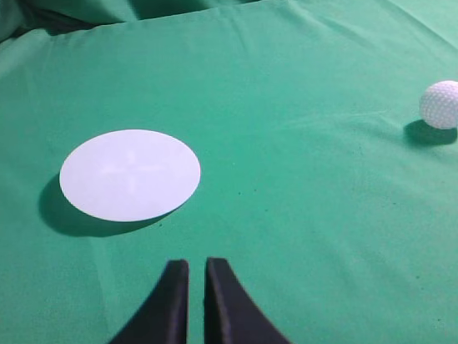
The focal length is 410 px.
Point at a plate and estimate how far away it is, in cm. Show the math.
Position in the image: (129, 174)
Endpoints: (59, 175), (200, 175)
Apparent size = 200 - 59 = 141 px
True size ~ 11.8 cm
Depth = focal length * true size / apparent size = 410 * 11.8 / 141 = 34.3 cm
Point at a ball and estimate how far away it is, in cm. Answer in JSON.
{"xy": [440, 103], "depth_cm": 33.1}
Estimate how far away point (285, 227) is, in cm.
29.2
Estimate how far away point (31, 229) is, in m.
0.322
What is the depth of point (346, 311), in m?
0.239
